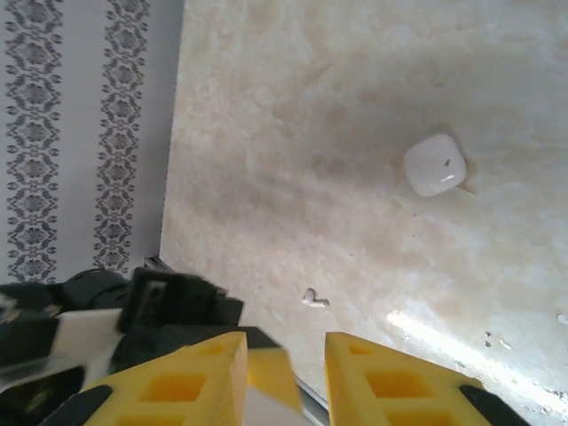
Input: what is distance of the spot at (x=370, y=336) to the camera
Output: The depth of the spot at (x=370, y=336) is 35.2 centimetres.
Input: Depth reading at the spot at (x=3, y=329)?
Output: The spot at (x=3, y=329) lies at roughly 12.4 centimetres from the camera.
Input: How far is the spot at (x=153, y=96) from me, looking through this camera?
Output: The distance between the lens and the spot at (x=153, y=96) is 67.2 centimetres.
